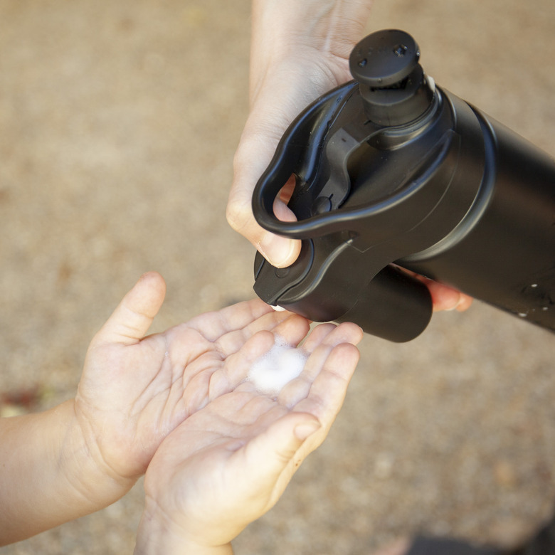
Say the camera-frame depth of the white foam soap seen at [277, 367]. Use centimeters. roughly 42.5 centimeters
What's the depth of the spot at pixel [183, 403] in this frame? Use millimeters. roughly 421 millimeters
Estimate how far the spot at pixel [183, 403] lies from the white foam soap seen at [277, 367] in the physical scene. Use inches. roughly 1.8 inches
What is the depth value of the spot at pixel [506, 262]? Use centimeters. roughly 38.4 centimeters
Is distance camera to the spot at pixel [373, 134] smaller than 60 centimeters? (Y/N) Y
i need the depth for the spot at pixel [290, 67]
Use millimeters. roughly 478 millimeters
